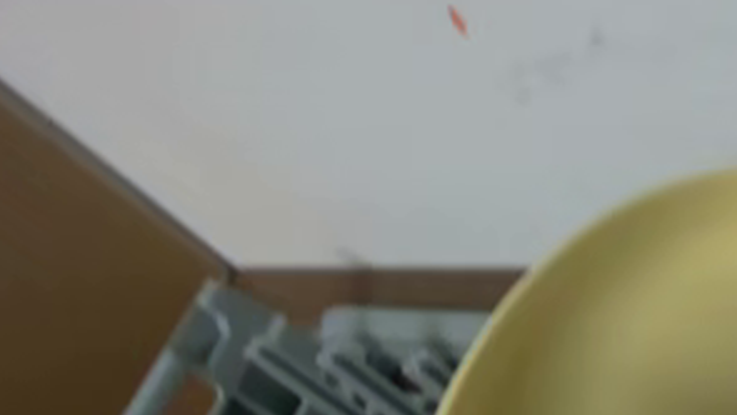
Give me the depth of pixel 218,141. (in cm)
About 50.0cm.
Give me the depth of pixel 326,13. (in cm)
About 36.3cm.
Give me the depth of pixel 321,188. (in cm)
About 48.7cm.
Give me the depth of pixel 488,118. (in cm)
About 36.2cm.
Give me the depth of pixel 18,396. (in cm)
About 56.0cm.
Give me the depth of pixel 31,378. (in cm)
About 56.6cm.
